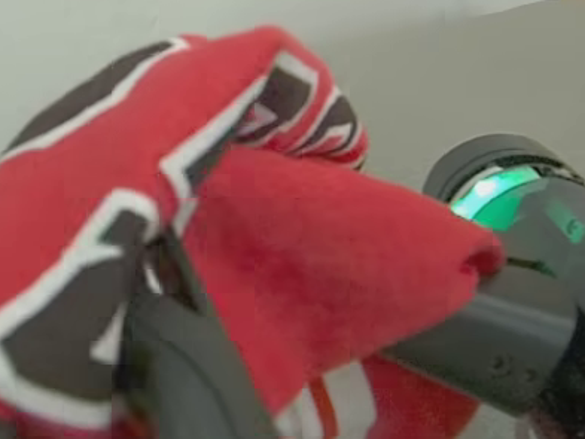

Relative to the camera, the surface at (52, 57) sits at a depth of 26.7 inches.
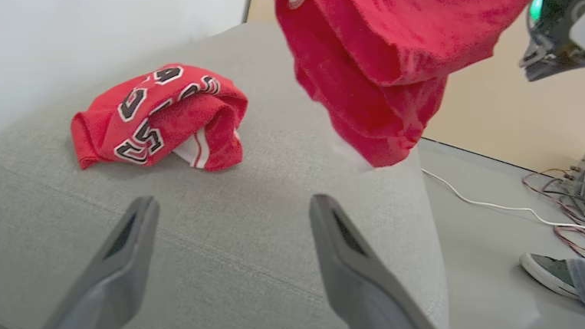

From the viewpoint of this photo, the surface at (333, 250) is 3.4 inches away.
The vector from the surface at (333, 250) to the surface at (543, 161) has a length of 73.6 inches.
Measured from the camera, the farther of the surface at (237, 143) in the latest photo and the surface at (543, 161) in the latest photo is the surface at (543, 161) in the latest photo.
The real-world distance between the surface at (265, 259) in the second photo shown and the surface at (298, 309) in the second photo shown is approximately 2.1 inches.
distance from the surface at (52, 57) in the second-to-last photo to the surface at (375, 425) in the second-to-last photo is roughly 23.5 inches
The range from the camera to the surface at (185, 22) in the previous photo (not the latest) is 32.0 inches.
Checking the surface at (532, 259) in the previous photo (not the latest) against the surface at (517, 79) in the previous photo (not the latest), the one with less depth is the surface at (532, 259) in the previous photo (not the latest).
